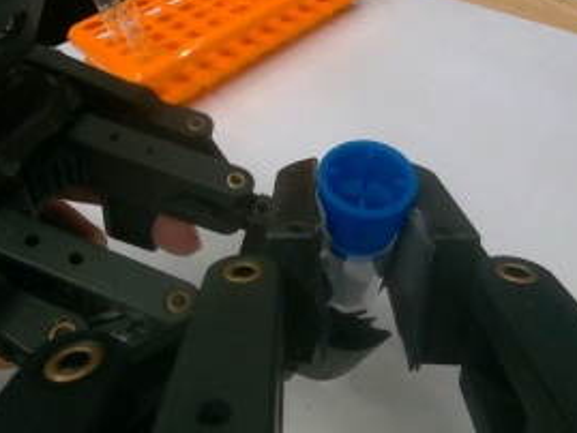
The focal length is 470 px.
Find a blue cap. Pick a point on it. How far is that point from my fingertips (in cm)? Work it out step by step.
Where the fingertips would meet: at (342, 202), depth ≈ 11.2 cm
Blue cap: at (367, 178), depth ≈ 9.8 cm
Forward = object depth − fingertip depth = 9.8 − 11.2 = -1.4 cm
Right of the fingertips ≈ 0.4 cm
Down from the fingertips ≈ -0.6 cm
Straight-line distance = √(forward² + right² + down²) = √((-1.4)² + 0.4² + (-0.6)²) = 1.6 cm
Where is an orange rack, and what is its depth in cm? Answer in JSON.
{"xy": [228, 9], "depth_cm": 37.7}
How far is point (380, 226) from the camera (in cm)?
8.6
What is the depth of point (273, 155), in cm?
31.7
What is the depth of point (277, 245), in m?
0.075
